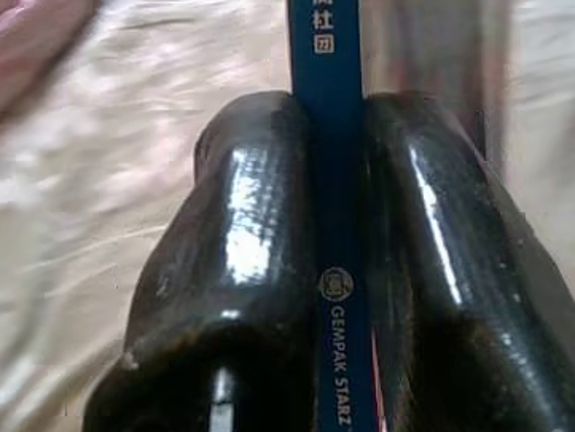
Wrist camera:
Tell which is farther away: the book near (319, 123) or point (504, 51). Point (504, 51).
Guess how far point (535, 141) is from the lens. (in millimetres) 391 mm.
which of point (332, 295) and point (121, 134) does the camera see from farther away Point (121, 134).
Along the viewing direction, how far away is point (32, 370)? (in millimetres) 371 mm.
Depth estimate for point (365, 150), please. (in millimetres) 83 mm.
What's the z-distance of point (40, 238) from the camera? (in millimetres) 416 mm.
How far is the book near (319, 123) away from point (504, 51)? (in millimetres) 386 mm.
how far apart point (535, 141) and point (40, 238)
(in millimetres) 322 mm.
